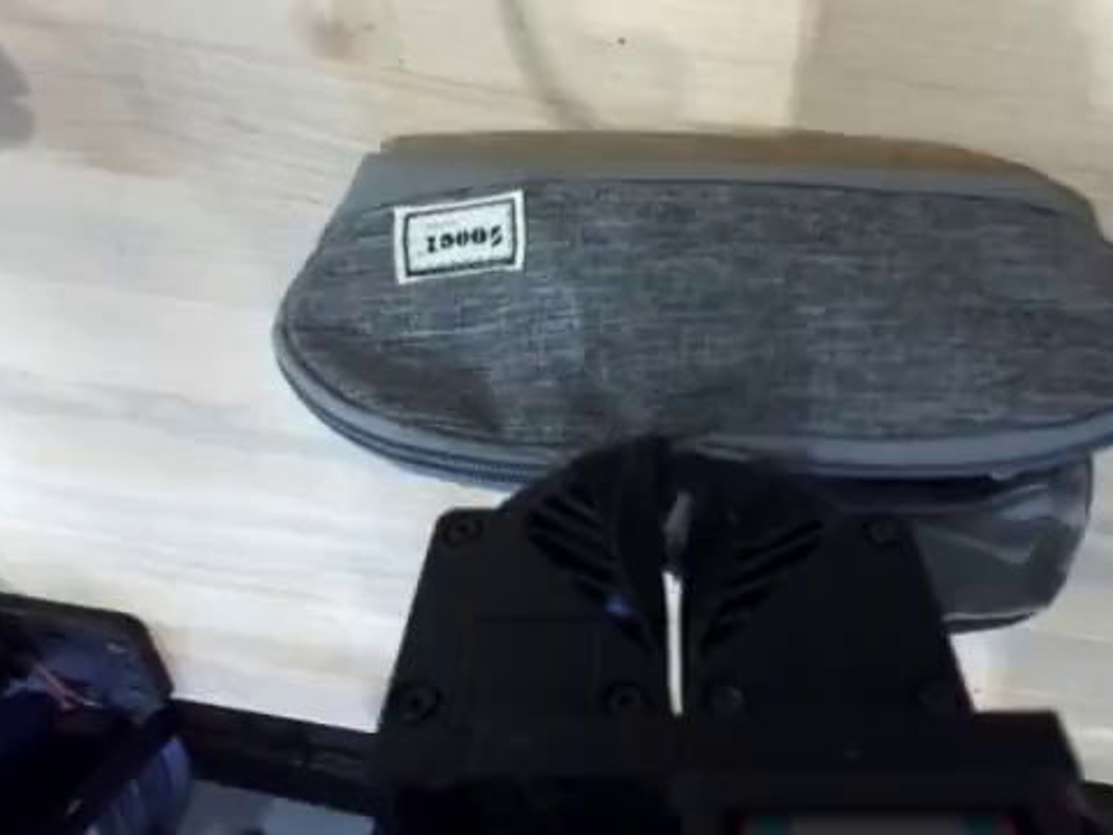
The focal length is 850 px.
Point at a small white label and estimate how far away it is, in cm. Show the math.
Pixel: (460, 235)
Opposite edges: (395, 245), (522, 229)
Size in the image = sqrt((522 - 395)^2 + (245 - 229)^2) = 128 px
Physical size ≈ 3.6 cm
Distance = focal length * physical size / size in the image = 850 * 3.6 / 128 = 23.9 cm
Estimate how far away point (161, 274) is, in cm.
29.6
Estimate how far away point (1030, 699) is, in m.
0.371
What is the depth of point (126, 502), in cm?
37.4
